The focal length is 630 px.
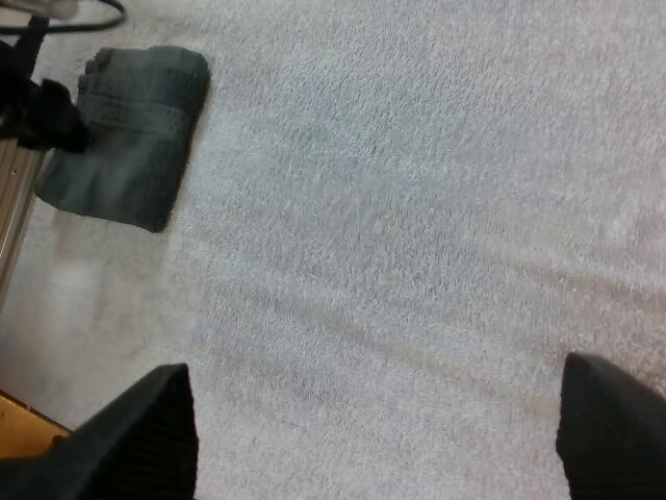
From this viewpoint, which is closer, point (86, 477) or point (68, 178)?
point (86, 477)

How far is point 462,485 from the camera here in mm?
371

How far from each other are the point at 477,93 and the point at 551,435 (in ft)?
0.72

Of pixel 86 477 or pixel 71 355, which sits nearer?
pixel 86 477

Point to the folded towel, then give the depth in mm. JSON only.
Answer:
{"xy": [130, 146], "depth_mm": 537}

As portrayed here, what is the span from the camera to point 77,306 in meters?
0.56

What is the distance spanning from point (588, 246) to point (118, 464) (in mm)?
334

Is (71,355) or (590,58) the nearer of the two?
(590,58)

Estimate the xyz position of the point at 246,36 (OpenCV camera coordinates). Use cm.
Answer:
(-7.9, -18.5, 53.1)

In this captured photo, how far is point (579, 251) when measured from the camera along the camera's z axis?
36.7cm

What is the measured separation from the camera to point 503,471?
0.36 metres

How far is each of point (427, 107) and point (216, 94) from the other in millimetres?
193

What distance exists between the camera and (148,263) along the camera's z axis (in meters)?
0.53

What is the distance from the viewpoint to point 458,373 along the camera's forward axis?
0.39 meters

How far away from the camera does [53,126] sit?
0.49 m

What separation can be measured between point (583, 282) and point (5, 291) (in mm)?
515

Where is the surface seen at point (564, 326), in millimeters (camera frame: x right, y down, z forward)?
(127, 38, 362)

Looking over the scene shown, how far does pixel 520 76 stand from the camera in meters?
0.41
